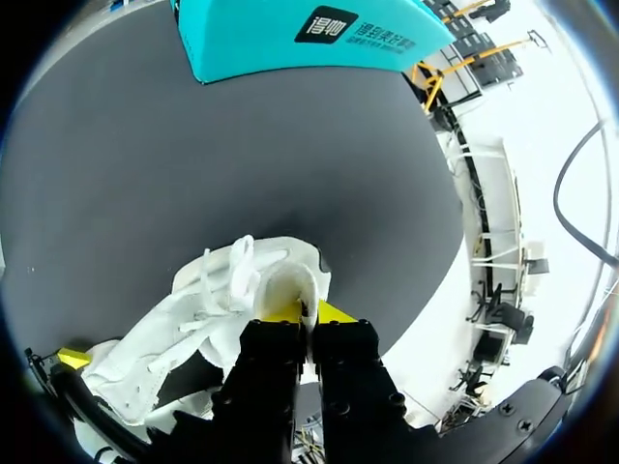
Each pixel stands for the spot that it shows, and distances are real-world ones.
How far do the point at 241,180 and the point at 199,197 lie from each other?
4.0cm

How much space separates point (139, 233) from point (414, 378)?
2401mm

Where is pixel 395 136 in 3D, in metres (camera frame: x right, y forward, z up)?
(0.126, 0.270, 0.138)

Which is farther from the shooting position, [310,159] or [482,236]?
[482,236]

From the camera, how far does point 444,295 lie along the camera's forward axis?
1674mm

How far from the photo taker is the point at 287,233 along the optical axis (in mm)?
189

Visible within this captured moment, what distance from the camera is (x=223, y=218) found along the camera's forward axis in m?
0.164

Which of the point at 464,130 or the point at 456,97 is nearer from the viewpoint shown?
the point at 456,97

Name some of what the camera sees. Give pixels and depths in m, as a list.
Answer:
- pale tongue (285, 284): 0.112 m

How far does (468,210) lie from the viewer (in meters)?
2.048

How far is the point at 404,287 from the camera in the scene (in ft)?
0.864

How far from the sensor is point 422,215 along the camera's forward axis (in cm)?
28.8

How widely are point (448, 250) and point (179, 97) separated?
1.548 feet

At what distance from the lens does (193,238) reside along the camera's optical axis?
15.1 centimetres

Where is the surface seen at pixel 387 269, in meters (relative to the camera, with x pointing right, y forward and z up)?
(0.097, 0.246, -0.053)

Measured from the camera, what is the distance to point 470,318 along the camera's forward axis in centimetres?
201.1

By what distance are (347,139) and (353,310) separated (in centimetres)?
20.1
